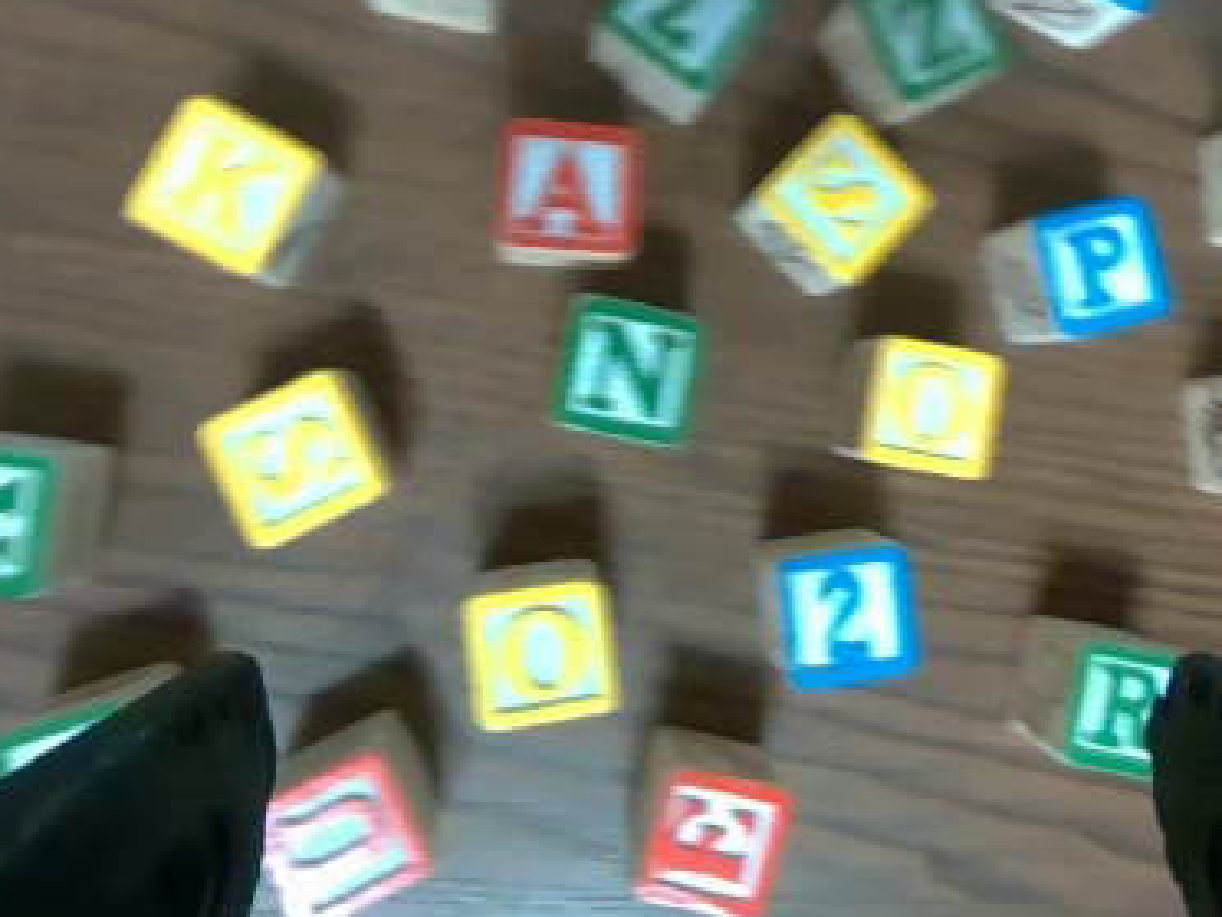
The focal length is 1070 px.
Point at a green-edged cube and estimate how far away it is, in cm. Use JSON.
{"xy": [678, 27], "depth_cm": 24.5}
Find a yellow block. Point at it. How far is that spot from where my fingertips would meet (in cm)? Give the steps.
Where the fingertips would meet: pixel (693, 718), depth ≈ 9.5 cm
Yellow block: pixel (290, 451), depth ≈ 22.8 cm
Forward = object depth - fingertip depth = 22.8 - 9.5 = 13.3 cm
Right of the fingertips ≈ -8.7 cm
Down from the fingertips ≈ -1.0 cm
Straight-line distance = √(forward² + right² + down²) = √(13.3² + (-8.7)² + (-1.0)²) = 15.9 cm
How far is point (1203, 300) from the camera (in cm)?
29.5
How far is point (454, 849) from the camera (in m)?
0.258
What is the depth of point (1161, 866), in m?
0.286
